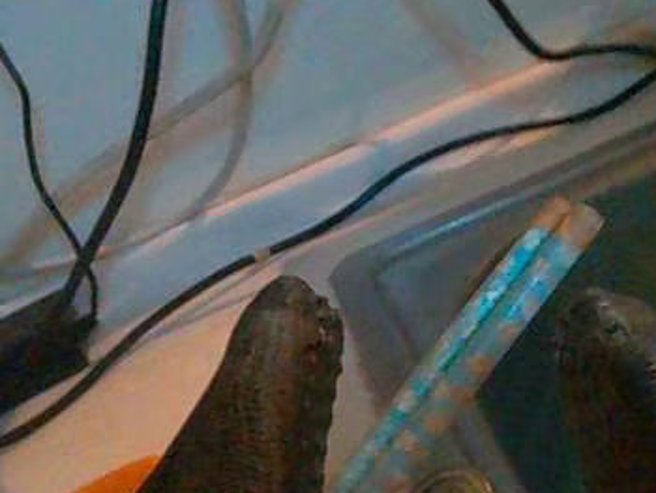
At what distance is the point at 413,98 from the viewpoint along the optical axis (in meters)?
0.46

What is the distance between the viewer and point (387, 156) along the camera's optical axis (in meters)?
0.47

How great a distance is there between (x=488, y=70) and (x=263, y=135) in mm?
142

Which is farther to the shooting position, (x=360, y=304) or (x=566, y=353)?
(x=360, y=304)

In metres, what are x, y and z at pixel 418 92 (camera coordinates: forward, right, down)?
(0.461, 0.056, -0.092)

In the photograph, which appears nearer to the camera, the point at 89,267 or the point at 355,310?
the point at 355,310

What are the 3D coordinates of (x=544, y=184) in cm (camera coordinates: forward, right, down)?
(40.0, 11.6, -3.3)

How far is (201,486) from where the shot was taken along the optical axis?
0.215ft

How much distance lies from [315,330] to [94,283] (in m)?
0.39

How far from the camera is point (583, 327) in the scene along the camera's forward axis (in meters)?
0.09

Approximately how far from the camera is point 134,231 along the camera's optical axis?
1.526 ft

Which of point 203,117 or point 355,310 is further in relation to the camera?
point 203,117

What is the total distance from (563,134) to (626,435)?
399mm

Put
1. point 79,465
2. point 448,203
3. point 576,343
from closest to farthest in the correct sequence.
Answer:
point 576,343 → point 79,465 → point 448,203

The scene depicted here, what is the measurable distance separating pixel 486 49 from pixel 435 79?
35 mm

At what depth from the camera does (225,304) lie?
1.403 ft

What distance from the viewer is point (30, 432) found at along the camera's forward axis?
392mm

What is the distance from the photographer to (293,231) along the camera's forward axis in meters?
0.47

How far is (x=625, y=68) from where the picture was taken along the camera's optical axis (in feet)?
1.49

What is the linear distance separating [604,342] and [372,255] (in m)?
0.32

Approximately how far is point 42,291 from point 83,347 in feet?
0.14

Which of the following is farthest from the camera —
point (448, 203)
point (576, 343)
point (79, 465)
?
point (448, 203)

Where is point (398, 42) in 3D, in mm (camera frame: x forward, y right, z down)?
(446, 42, -119)
